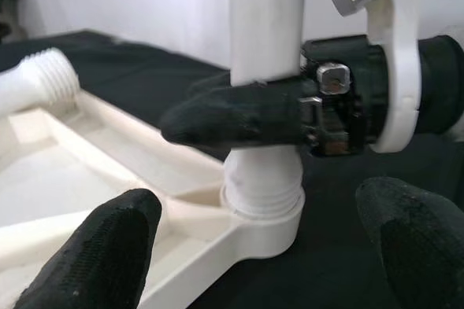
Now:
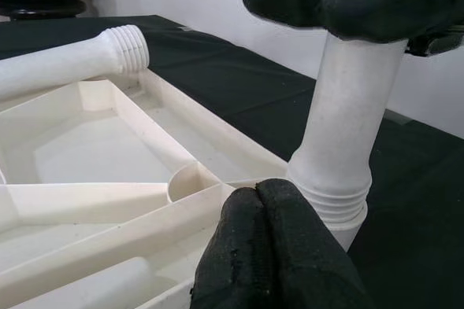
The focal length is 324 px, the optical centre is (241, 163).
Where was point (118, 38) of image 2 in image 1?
[39, 65]
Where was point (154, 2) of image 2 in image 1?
[82, 16]
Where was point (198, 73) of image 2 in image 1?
[135, 86]
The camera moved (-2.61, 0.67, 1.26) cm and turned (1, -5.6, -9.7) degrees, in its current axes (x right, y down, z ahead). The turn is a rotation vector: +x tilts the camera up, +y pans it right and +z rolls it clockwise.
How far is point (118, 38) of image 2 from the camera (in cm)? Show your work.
In image 1: (39, 65)
Lens distortion: small
With the camera's turn undone = (39, 65) rotated by (-1, 5.6, 9.7) degrees = (99, 48)
Shift in x = 99 - 118 = -19 px
Pixels from centre = 99 - 241 = -142 px
Depth = (focal length * move right - pixels from centre * move ahead) / shift = (324 * (-2.61) - (-142) * 1.26) / (-19) = (-845.64 - (-178.92)) / (-19) = -666.72 / (-19) = 35.1 cm
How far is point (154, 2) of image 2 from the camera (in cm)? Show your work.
In image 1: (82, 16)
Lens distortion: small
With the camera's turn undone = (82, 16) rotated by (-1, 5.6, 9.7) degrees = (145, 7)
Shift in x = 145 - 154 = -9 px, too small to triangulate
Estimated depth: about 83.6 cm
